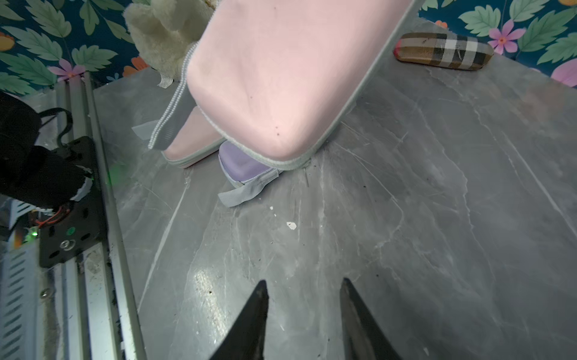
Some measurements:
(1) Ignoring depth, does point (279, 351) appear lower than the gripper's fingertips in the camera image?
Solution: yes
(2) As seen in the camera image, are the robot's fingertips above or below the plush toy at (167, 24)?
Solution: below
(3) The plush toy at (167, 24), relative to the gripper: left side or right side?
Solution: left
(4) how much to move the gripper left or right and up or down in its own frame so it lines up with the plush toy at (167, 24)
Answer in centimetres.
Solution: left: 22.8, up: 15.0
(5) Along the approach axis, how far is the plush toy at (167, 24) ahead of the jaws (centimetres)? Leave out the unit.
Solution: 35.1
